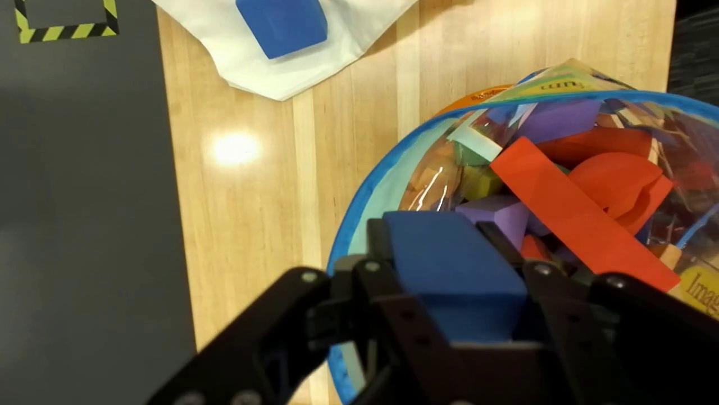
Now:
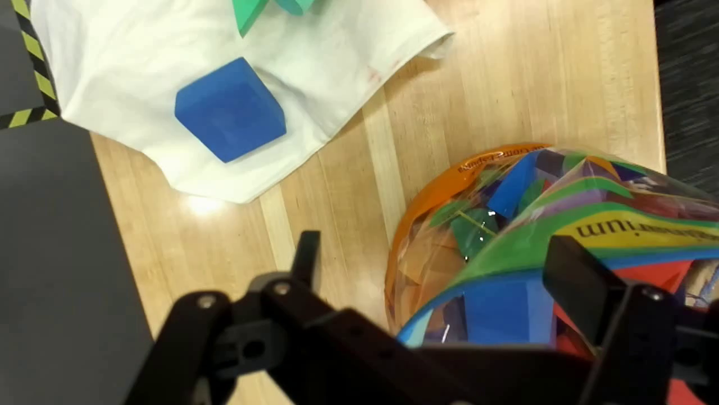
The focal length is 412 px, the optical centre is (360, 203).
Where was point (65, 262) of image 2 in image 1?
[102, 173]
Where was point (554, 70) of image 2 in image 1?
[576, 20]
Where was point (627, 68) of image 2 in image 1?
[643, 28]
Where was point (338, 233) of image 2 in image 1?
[356, 141]
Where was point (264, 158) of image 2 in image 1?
[303, 63]
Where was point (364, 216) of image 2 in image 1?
[381, 130]
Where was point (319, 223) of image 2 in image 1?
[340, 130]
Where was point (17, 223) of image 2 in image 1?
[65, 129]
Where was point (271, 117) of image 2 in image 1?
[316, 22]
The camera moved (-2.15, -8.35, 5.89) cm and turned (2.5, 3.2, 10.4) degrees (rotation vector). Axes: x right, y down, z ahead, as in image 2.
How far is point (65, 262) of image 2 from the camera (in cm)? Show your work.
Same point in image 1: (102, 173)
Lens distortion: small
Corrected for the turn = (102, 173) rotated by (-2.5, -3.2, -10.4) degrees = (69, 241)
Parallax in y = 241 - 262 = -21 px
Pixels from centre = 241 - 203 = 38 px
Depth = (focal length × move down - pixels from centre × move ahead) / parallax = (412 × (-8.35) - 38 × 5.89) / (-21) = (-3440.2 - 223.82) / (-21) = -3664.02 / (-21) = 174.5 cm
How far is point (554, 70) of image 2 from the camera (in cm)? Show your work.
Same point in image 1: (576, 20)
Lens distortion: small
Corrected for the turn = (576, 20) rotated by (-2.5, -3.2, -10.4) degrees = (511, 13)
Parallax in y = 13 - 70 = -57 px
Pixels from centre = 13 - 203 = -190 px
Depth = (focal length × move down - pixels from centre × move ahead) / parallax = (412 × (-8.35) - (-190) × 5.89) / (-57) = (-3440.2 - (-1119.1)) / (-57) = -2321.1 / (-57) = 40.7 cm
